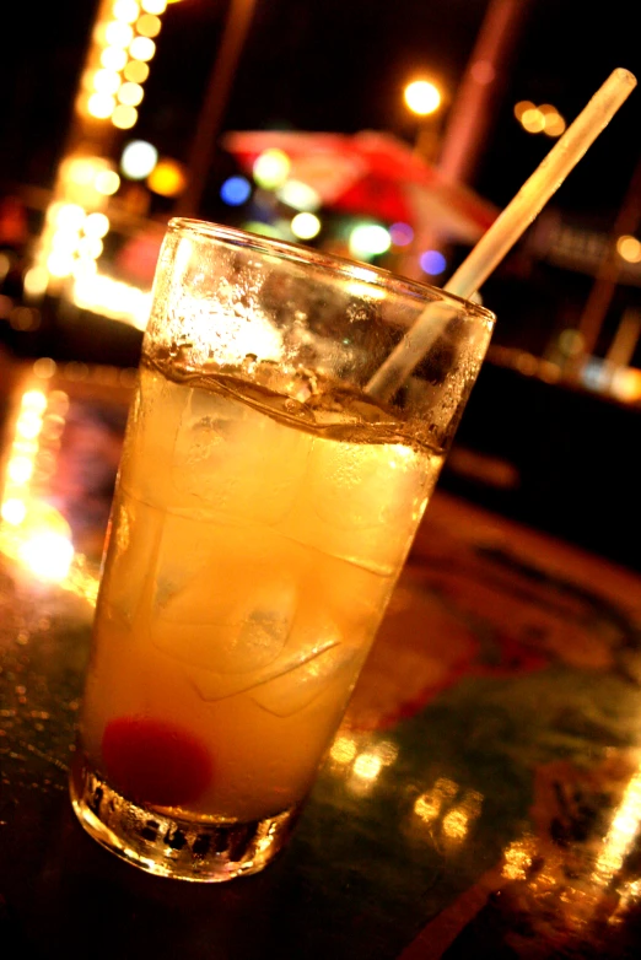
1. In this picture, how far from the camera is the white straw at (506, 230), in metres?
Around 0.282 metres.
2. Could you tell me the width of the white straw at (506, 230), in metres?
Roughly 0.006 metres.
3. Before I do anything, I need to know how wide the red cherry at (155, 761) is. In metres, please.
roughly 0.025 metres
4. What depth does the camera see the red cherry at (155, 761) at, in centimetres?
I'd estimate 26.7 centimetres.
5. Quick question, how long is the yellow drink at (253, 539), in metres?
Probably 0.138 metres.
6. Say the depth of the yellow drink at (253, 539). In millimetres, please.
Roughly 269 millimetres.
